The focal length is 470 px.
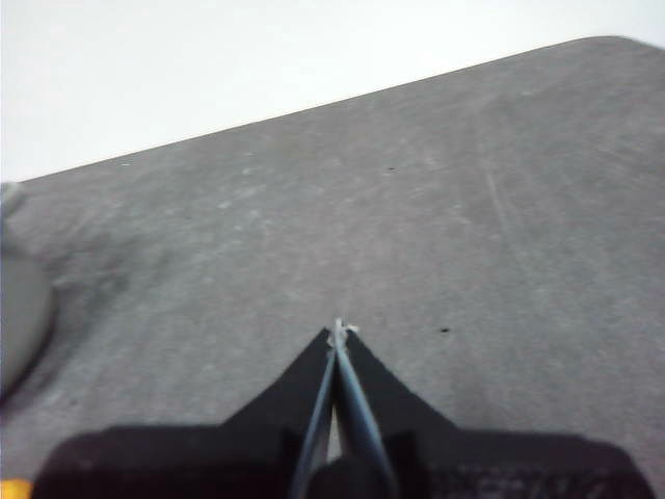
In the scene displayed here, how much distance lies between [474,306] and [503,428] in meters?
0.089

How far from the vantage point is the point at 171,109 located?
71.6 cm

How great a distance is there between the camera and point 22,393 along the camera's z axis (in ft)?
1.101

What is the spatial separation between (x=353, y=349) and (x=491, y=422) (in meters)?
0.157

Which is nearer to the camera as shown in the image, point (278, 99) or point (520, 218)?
point (520, 218)

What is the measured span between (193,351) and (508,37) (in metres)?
0.613

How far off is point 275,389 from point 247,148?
1.986 ft

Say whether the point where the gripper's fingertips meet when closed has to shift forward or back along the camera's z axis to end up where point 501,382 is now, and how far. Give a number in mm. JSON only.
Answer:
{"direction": "forward", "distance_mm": 131}

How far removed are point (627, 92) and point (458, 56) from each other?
0.807 ft

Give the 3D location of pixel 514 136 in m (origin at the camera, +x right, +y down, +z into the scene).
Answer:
(0.181, -0.116, 0.490)

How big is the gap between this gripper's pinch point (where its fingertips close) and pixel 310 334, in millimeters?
199

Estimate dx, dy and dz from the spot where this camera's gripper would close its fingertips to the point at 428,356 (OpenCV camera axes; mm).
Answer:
(51, 35, 156)

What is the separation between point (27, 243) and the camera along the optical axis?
55.4cm

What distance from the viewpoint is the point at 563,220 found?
0.355 metres

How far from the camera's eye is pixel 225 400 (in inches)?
11.35

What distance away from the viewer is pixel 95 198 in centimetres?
63.4

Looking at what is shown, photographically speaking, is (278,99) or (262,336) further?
(278,99)

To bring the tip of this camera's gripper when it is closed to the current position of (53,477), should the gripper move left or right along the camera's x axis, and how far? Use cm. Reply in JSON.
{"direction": "left", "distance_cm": 3.3}

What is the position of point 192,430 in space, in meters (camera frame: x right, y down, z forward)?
(-0.018, 0.022, 0.058)

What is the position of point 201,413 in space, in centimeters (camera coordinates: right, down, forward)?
(-8.5, 10.0, 28.5)

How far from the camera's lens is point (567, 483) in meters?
0.054

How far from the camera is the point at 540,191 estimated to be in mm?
395

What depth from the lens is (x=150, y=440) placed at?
56mm

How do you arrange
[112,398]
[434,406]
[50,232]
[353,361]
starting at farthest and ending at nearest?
[50,232] > [112,398] > [434,406] > [353,361]

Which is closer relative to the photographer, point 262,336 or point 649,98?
point 262,336

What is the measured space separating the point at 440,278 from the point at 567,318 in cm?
8.7

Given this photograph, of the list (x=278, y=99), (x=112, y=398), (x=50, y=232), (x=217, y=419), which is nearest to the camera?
(x=217, y=419)
